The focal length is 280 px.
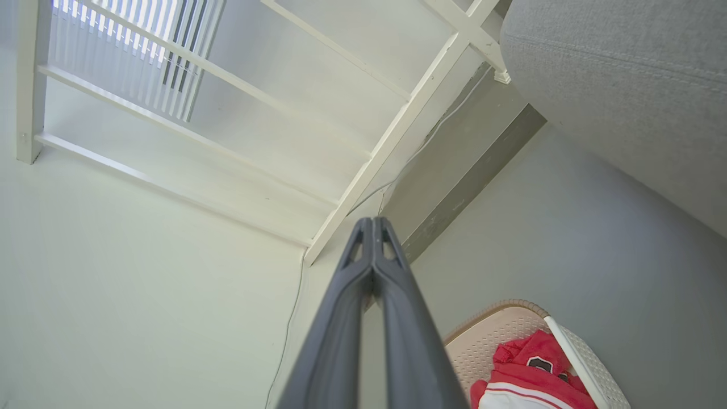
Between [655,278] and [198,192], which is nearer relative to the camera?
[655,278]

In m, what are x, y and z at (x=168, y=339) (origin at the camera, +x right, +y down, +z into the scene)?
(-0.571, 0.398, 0.786)

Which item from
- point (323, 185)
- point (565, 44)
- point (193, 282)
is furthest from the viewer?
point (323, 185)

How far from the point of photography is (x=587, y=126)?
28.8 cm

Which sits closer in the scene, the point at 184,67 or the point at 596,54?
the point at 596,54

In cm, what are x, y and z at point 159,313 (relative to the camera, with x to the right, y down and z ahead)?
(-59.4, 32.0, 78.4)

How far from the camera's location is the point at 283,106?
704mm

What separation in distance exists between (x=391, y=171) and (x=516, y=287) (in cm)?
64.5

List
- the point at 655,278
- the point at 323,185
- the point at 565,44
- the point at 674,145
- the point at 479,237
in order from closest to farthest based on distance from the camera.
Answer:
the point at 674,145, the point at 565,44, the point at 655,278, the point at 479,237, the point at 323,185

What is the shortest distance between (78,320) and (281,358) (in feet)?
1.874

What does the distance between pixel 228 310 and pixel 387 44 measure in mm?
987

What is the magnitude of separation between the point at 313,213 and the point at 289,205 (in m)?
0.091

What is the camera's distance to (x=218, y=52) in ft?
2.759

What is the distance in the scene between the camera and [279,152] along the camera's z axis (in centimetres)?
101.0

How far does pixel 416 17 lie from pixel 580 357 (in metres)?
0.923

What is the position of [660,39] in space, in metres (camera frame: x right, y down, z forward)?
(0.191, -0.105, 0.166)

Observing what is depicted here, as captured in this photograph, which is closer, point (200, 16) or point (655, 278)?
point (655, 278)

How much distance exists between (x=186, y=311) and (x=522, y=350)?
882 millimetres

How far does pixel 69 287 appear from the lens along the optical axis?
687 millimetres

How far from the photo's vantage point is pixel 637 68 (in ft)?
0.605

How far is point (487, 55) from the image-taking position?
672mm

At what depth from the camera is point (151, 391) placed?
2.451 feet

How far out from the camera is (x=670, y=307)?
32.7cm
